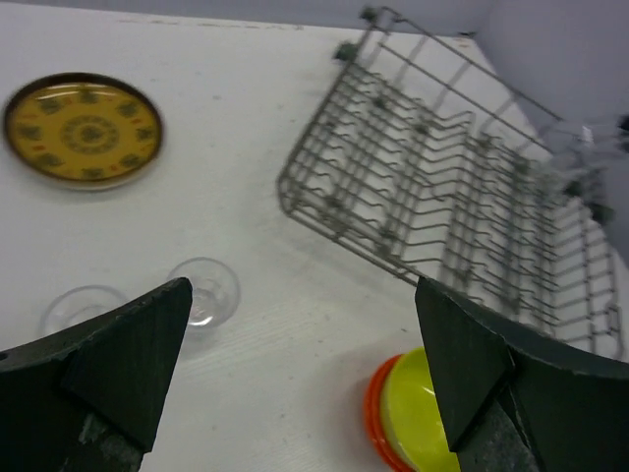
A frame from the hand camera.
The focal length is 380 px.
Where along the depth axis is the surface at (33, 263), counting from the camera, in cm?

35

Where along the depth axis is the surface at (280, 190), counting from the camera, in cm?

48

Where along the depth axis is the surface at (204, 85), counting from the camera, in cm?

52

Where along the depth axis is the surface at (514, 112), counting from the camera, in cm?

78

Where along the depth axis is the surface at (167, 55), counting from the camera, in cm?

52

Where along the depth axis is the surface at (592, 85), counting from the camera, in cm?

72

